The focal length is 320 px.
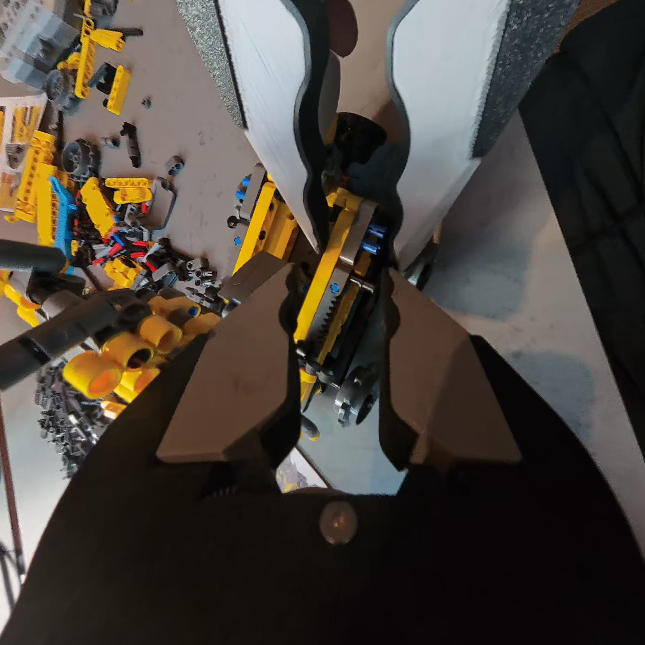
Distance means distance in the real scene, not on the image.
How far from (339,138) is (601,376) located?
0.175 m

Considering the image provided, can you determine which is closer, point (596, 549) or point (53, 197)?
point (596, 549)

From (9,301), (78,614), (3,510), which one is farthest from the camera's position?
(3,510)

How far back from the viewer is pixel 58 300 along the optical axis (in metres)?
0.083

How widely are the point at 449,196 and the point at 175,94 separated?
277mm

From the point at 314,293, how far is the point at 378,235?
0.041 m

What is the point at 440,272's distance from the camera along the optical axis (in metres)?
0.182

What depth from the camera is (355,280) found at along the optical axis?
15.2 centimetres

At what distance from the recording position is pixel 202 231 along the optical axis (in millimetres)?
260

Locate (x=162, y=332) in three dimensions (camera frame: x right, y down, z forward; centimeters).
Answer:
(-4.0, 0.2, 8.5)

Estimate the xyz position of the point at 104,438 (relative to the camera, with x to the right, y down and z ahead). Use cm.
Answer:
(-4.4, 2.3, 7.1)

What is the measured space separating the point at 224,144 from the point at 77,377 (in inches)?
9.05

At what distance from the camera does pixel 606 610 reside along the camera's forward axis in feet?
0.147

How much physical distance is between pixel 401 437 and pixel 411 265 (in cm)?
10.7

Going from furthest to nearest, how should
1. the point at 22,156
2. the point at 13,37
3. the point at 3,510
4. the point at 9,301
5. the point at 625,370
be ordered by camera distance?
the point at 3,510, the point at 9,301, the point at 22,156, the point at 13,37, the point at 625,370

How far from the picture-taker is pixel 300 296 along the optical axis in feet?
0.530

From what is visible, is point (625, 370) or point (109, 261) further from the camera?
point (109, 261)

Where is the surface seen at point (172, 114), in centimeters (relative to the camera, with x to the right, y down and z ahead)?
(-12.6, -17.7, 26.6)

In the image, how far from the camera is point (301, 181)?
0.114 meters

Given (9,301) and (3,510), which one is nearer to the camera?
(9,301)

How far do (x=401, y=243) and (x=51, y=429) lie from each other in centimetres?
40.8

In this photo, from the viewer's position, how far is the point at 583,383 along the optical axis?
0.156 meters

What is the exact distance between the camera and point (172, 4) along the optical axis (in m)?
0.258
